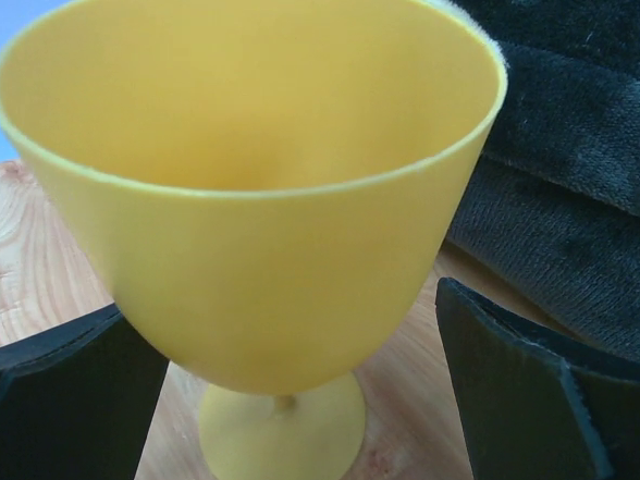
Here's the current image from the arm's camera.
Operator: What depth does the camera see the spot at pixel <406, 331> at, in millimeters?
Robot: The spot at pixel <406, 331> sits about 225mm away.
Operator: What's the depth to the spot at pixel <71, 390>, in millimeters?
Robot: The spot at pixel <71, 390> sits about 87mm away.
Operator: Please report the distance between the lens and the spot at pixel <594, 23>. Use millimeters.
Robot: Around 130mm.
Operator: Is the spot at pixel <502, 219> at a shallower depth than the spot at pixel <68, 328>? Answer yes or no.
Robot: no
Operator: Where along the depth axis is the spot at pixel <321, 246>, counting from the camera, in millimeters?
Robot: 55mm or so.
Operator: I'd like the distance from the camera to the spot at pixel <501, 53>. Use millimeters.
Robot: Estimated at 147mm.
